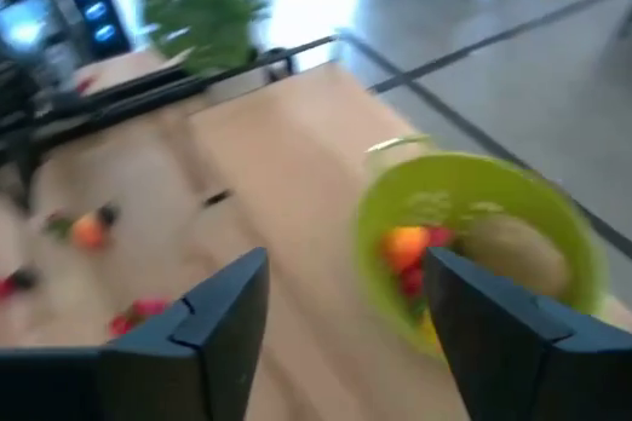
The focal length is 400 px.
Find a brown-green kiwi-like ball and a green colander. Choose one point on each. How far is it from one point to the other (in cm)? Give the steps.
Brown-green kiwi-like ball: at (506, 246), depth: about 29.0 cm
Green colander: at (447, 186), depth: about 30.1 cm
Difference across the image: about 6.0 cm
Depth difference = 30.1 - 29.0 = 1.1 cm
Total distance = sqrt(difference across the image^2 + depth difference^2) = sqrt(6.0^2 + 1.1^2) = 6.1 cm
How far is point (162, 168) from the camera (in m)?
0.57
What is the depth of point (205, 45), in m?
0.49
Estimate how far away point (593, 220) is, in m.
1.57
